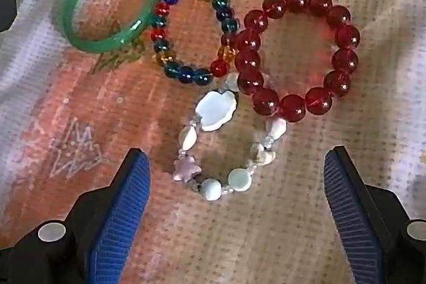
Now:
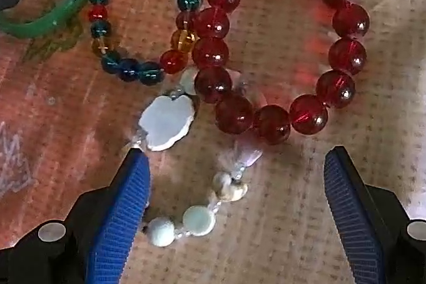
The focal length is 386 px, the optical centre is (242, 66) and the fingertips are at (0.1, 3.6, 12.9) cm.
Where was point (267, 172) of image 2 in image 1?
[289, 143]
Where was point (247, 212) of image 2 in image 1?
[275, 173]
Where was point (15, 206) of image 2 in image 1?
[86, 181]
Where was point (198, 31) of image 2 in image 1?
[238, 46]
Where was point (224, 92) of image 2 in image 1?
[258, 87]
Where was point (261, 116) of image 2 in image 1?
[285, 103]
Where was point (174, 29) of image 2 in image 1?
[219, 45]
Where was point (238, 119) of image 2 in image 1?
[268, 105]
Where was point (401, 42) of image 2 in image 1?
[384, 51]
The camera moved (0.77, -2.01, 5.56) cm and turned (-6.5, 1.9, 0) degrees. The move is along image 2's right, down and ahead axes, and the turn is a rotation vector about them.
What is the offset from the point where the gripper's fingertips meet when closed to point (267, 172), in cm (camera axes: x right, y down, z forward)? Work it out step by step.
Match in image 1: (289, 143)
Lens distortion: small
Corrected for the turn = (289, 143) rotated by (6.5, -1.9, 0) degrees = (275, 98)
Disparity in y = 98 - 172 = -74 px
Pixels from centre = 98 - 66 = 32 px
Depth = (focal length · move down - pixels from centre · move ahead) / disparity = (386 · (-2.01) - 32 · 5.56) / (-74) = (-775.86 - 177.92) / (-74) = -953.78 / (-74) = 12.9 cm
Right of the camera = (x - centre x) · depth / focal length = (267 - 242) · 12.9 / 386 = 0.8 cm
Down from the camera = (y - centre y) · depth / focal length = (172 - 66) · 12.9 / 386 = 3.5 cm
Offset = (right, down, depth) - fingertips = (0.8, 3.5, 12.9) - (0.1, 3.6, 12.9) = (0.7, -0.1, 0.0) cm
Between the fingers? yes
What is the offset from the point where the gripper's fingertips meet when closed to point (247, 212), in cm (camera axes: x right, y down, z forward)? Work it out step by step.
Match in image 1: (275, 173)
Lens distortion: small
Corrected for the turn = (275, 173) rotated by (6.5, -1.9, 0) degrees = (261, 127)
Disparity in y = 127 - 212 = -85 px
Pixels from centre = 127 - 66 = 61 px
Depth = (focal length · move down - pixels from centre · move ahead) / disparity = (386 · (-2.01) - 61 · 5.56) / (-85) = (-775.86 - 339.16) / (-85) = -1115.02 / (-85) = 13.1 cm
Right of the camera ≈ 0.2 cm
Down from the camera ≈ 5.3 cm
Offset = (right, down, depth) - fingertips = (0.2, 5.3, 13.1) - (0.1, 3.6, 12.9) = (0.1, 1.7, 0.2) cm
Between the fingers? maybe
